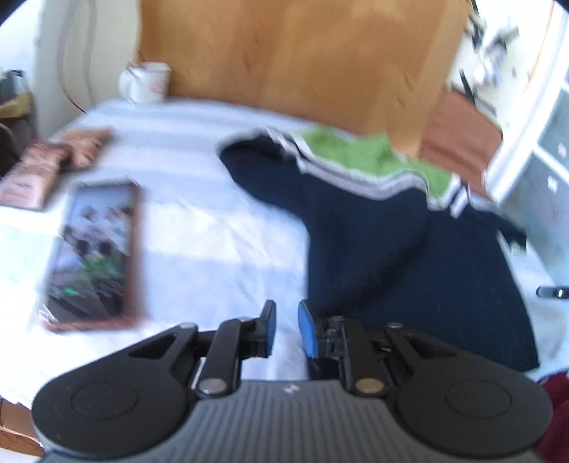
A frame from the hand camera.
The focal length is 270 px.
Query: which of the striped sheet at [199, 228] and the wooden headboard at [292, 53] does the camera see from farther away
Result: the wooden headboard
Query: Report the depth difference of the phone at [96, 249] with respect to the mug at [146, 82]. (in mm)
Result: about -232 mm
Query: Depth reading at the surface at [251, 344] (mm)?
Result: about 92 mm
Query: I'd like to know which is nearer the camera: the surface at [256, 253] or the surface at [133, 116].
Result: the surface at [256, 253]
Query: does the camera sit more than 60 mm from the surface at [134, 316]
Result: yes
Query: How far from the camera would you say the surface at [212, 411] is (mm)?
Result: about 47 mm
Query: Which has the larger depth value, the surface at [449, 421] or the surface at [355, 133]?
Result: the surface at [355, 133]
